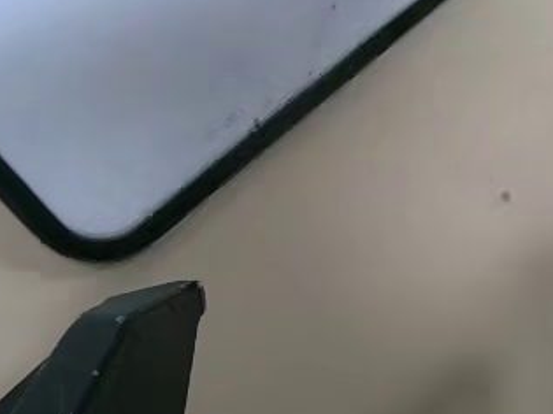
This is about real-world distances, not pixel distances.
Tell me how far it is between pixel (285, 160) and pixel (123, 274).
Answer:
3.6 cm.
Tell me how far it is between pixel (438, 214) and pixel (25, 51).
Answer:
7.7 cm.
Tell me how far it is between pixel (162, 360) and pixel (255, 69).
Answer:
6.5 cm.
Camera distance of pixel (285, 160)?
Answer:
13.4 cm.
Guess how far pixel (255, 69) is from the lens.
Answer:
13.2 cm.
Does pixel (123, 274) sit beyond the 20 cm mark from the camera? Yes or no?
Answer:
No.
